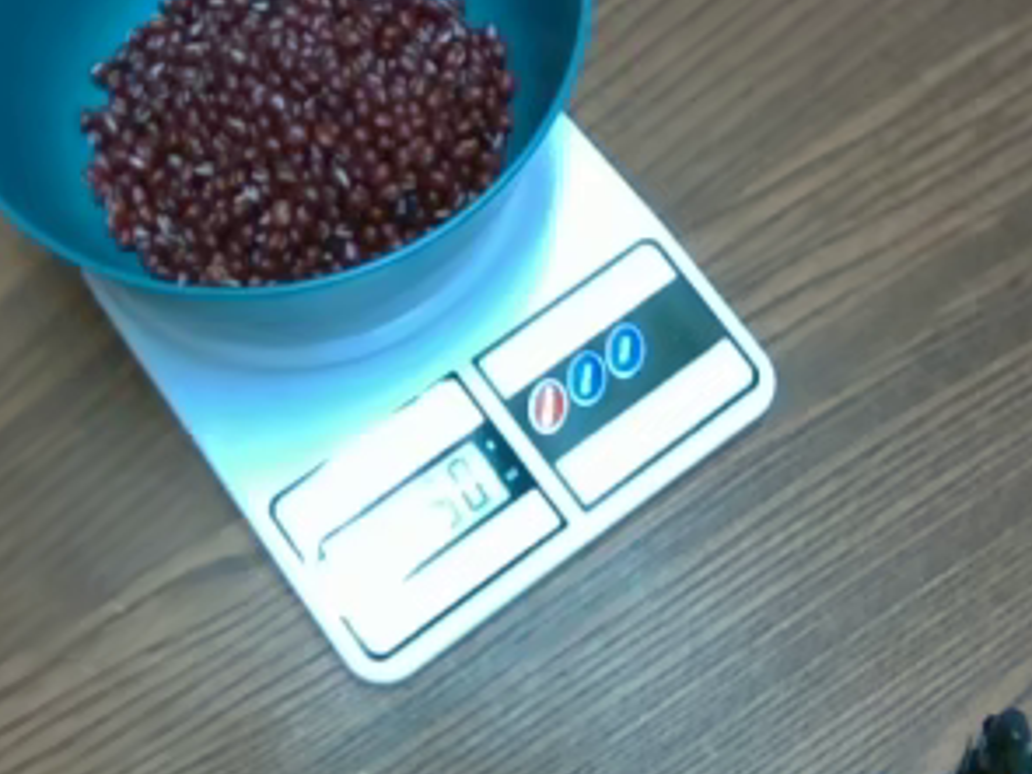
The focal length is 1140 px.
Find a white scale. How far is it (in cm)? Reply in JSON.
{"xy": [435, 450], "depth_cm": 33.1}
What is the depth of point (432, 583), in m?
0.322
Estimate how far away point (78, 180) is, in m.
0.332
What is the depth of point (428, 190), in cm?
31.7
